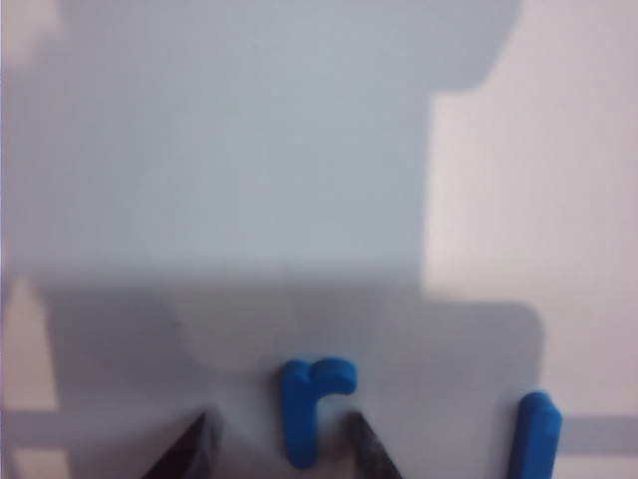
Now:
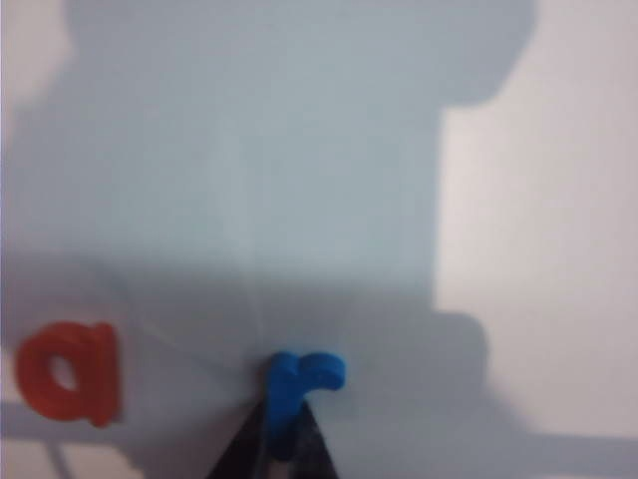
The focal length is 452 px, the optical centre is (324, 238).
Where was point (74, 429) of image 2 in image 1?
out of view
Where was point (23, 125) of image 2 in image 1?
out of view
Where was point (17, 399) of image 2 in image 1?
out of view
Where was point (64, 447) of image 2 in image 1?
out of view
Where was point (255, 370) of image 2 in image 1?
moved
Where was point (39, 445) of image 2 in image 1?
out of view
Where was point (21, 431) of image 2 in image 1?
out of view
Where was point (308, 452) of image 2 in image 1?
on the gripper
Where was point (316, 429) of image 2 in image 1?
on the gripper
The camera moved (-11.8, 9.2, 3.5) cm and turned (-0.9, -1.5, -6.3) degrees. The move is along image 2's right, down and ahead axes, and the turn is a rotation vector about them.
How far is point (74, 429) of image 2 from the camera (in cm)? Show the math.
Same point in image 1: out of view, so can't triangulate
Depth by eye ≈ 10.7 cm
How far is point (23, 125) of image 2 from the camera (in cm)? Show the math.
Same point in image 1: out of view, so can't triangulate
Depth by eye ≈ 8.9 cm
